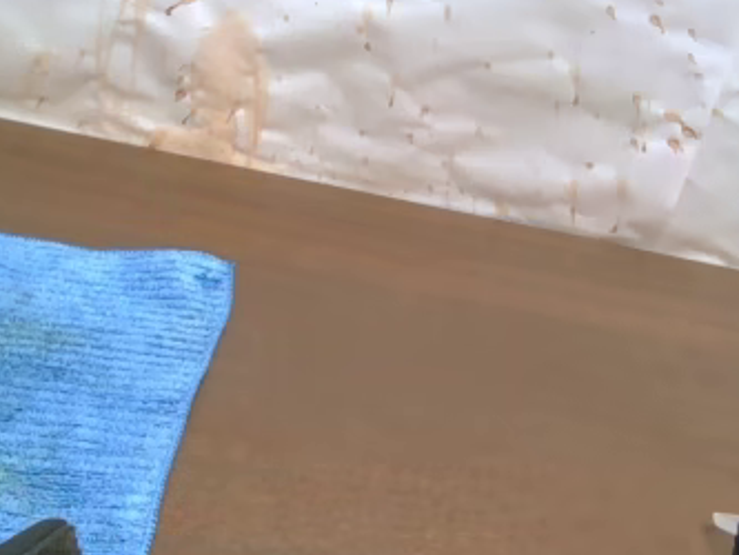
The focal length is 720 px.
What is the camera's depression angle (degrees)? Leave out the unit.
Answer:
30
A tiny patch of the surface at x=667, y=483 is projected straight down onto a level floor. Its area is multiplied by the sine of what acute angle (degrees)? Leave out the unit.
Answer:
90
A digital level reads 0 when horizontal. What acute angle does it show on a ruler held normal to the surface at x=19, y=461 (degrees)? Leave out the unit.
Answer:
90
